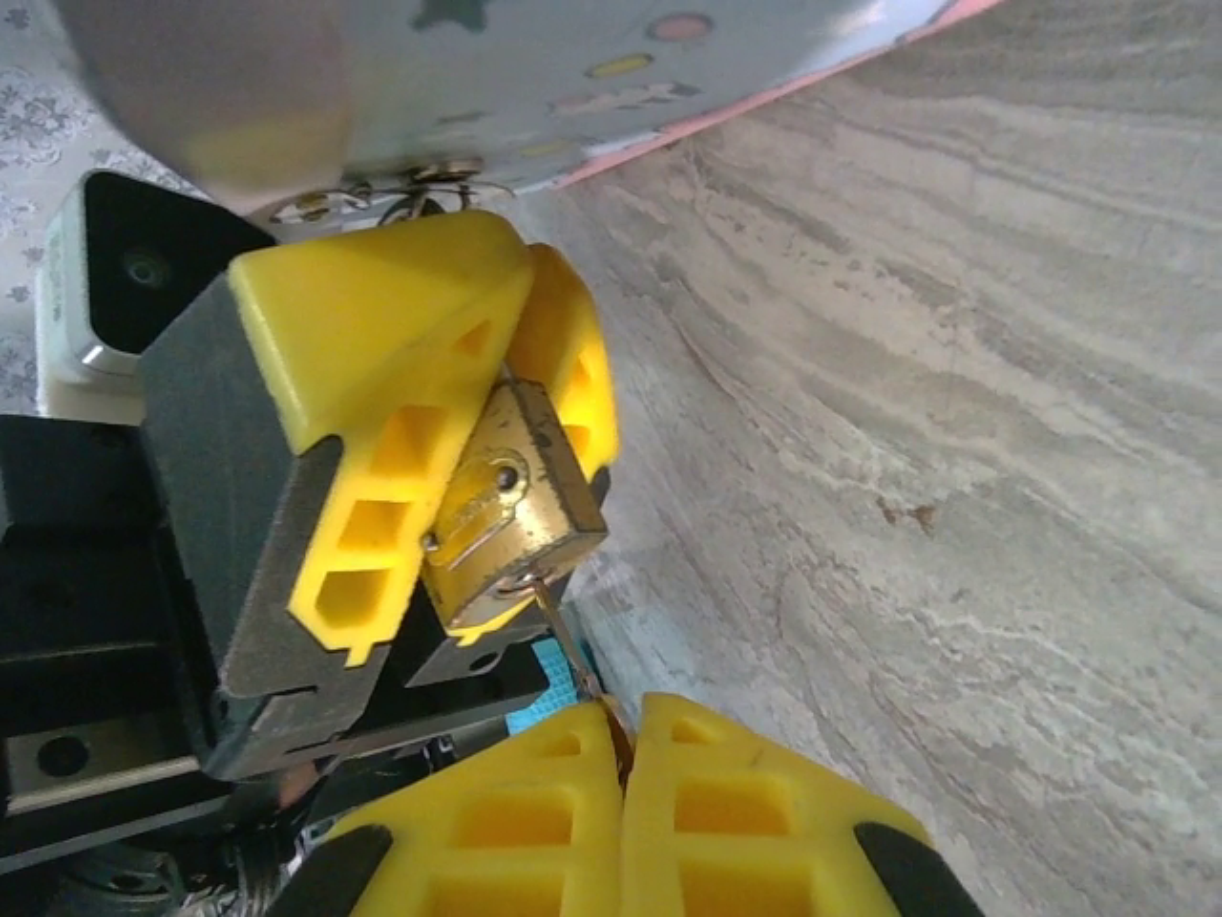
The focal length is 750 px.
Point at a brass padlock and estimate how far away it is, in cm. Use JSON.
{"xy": [506, 518], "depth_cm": 10.3}
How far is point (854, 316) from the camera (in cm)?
10.7
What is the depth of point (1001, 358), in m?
0.085
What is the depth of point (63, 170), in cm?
53.8
